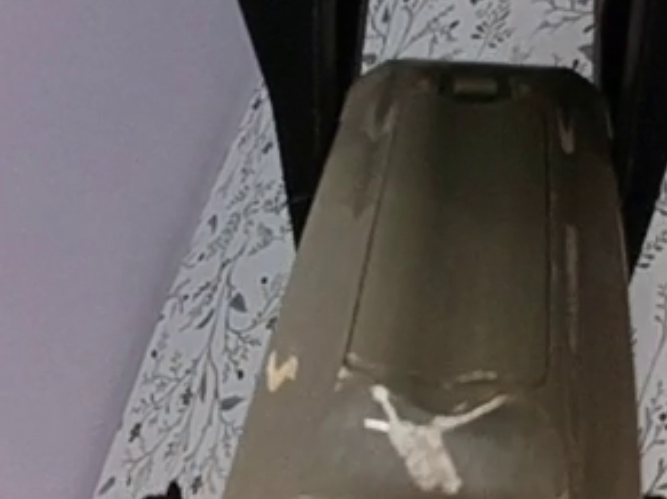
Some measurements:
3D distance between the remote located at x=443, y=358 and pixel x=209, y=335	58.7 cm.
3D distance between pixel x=654, y=56 and pixel x=118, y=271	68.8 cm.
3D distance between pixel x=166, y=17 and pixel x=395, y=381	80.8 cm.
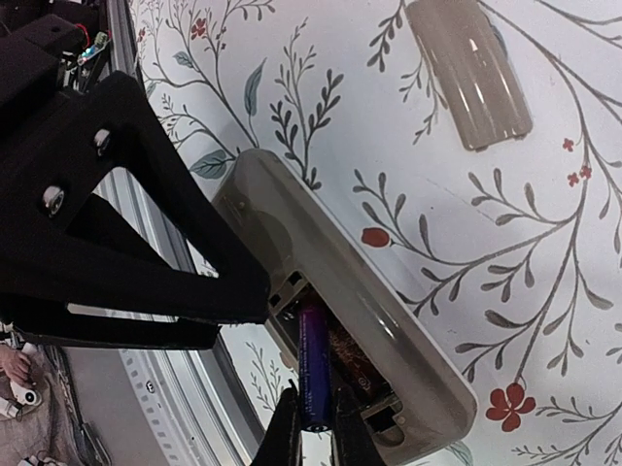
3D distance between pixel x=529, y=146 and the remote located at x=292, y=223	8.0 cm.
3D distance between pixel x=138, y=36 and pixel x=192, y=386	27.5 cm.
3D distance between pixel x=186, y=261 and pixel x=493, y=438	18.0 cm.
